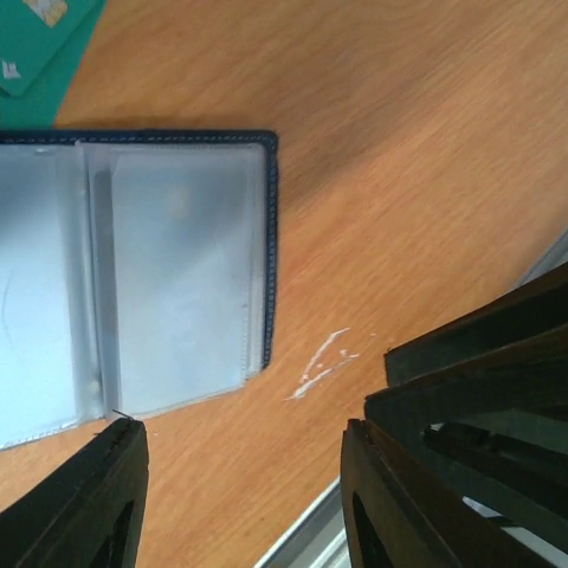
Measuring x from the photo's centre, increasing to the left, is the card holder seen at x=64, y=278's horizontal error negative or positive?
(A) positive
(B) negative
(A)
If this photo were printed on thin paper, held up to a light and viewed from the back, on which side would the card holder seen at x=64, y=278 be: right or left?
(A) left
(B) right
(B)
